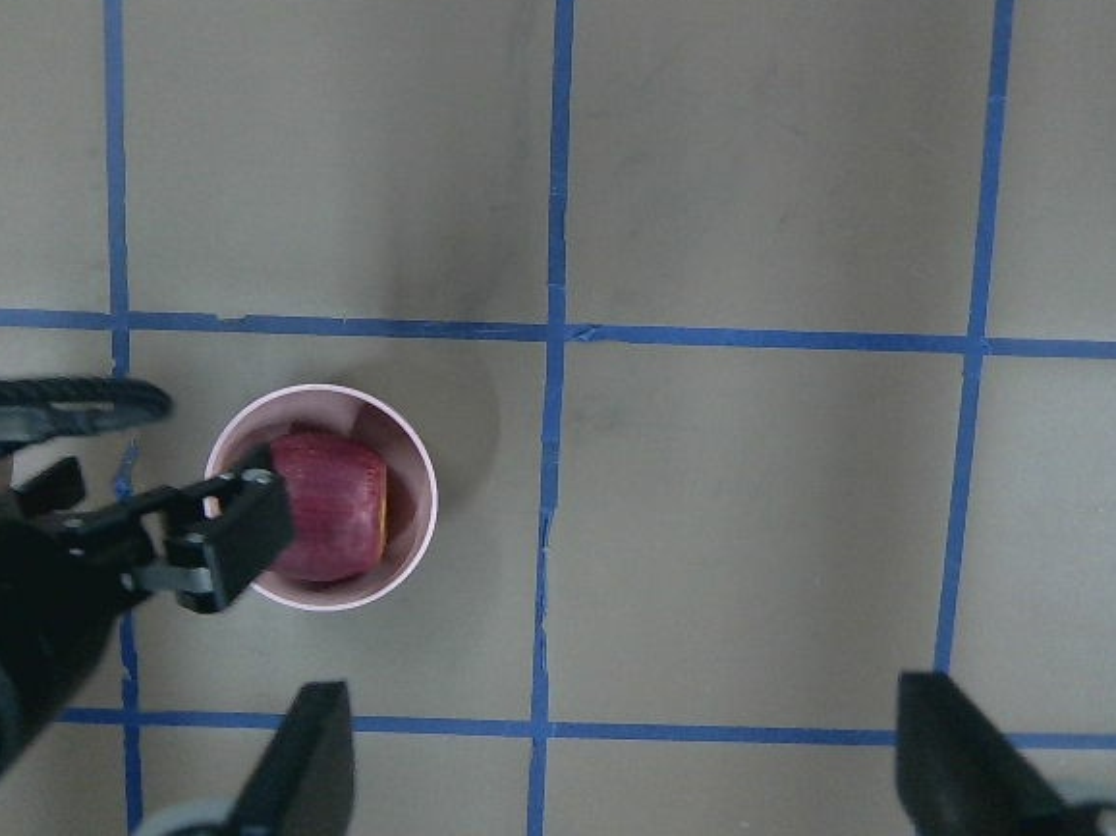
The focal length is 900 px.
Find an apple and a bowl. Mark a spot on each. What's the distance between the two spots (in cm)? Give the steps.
Apple: pixel (336, 477), depth ≈ 45.8 cm
Bowl: pixel (340, 410), depth ≈ 50.0 cm
Gap across the image ≈ 3.4 cm
Depth gap = 50.0 - 45.8 = 4.2 cm
Straight-line distance = √(gap across the image² + depth gap²) = √(3.4² + 4.2²) = 5.4 cm
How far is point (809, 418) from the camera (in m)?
0.507
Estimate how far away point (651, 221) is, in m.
0.492
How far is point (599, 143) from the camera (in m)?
0.486
